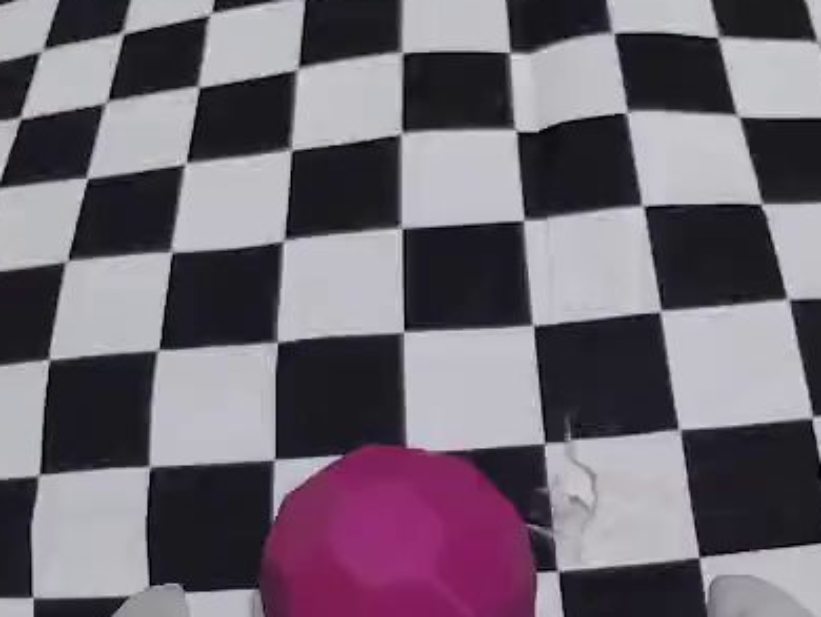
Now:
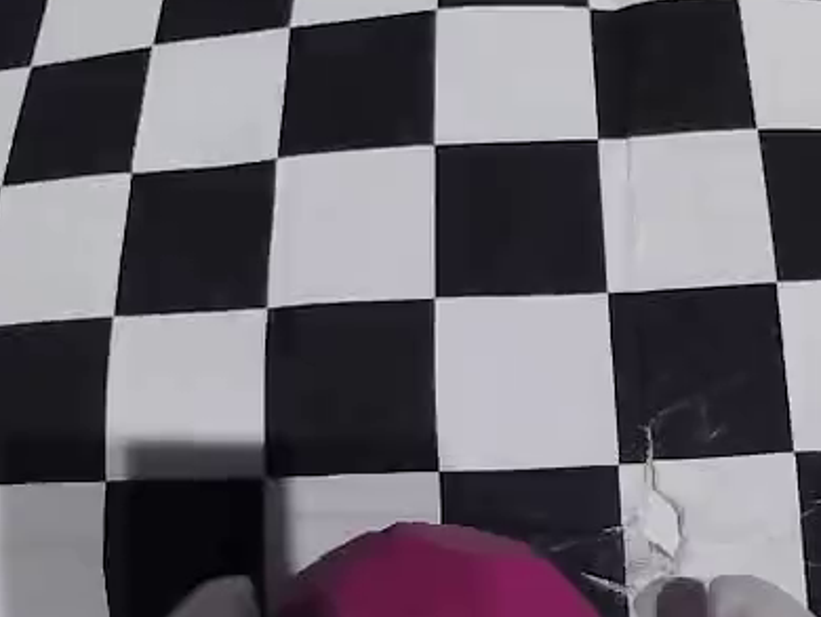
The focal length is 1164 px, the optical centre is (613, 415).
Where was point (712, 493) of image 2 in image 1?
[617, 462]
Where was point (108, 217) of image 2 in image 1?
[153, 283]
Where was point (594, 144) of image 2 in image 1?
[521, 224]
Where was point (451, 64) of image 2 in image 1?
[414, 172]
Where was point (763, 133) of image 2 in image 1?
[648, 209]
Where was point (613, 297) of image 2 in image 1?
[538, 329]
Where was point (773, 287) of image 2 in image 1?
[658, 316]
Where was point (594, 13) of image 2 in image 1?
[521, 134]
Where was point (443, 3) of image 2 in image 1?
[406, 129]
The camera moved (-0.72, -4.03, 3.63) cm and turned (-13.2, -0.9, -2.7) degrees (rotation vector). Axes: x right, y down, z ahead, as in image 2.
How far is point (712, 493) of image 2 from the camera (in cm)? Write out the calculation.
Match in image 1: (617, 462)
Lens distortion: small
Corrected for the turn = (617, 462) rotated by (13.2, 0.9, 2.7) degrees = (640, 192)
Shift in y = 192 - 493 = -301 px
Pixels from centre = 192 - 415 = -223 px
Depth = (focal length * move down - pixels from centre * move ahead) / shift = (1164 * (-4.03) - (-223) * 3.63) / (-301) = (-4690.92 - (-809.49)) / (-301) = -3881.43 / (-301) = 12.9 cm
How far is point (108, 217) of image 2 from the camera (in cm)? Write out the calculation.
Match in image 1: (153, 283)
Lens distortion: too large to triangulate
Depth by eye: about 13.3 cm
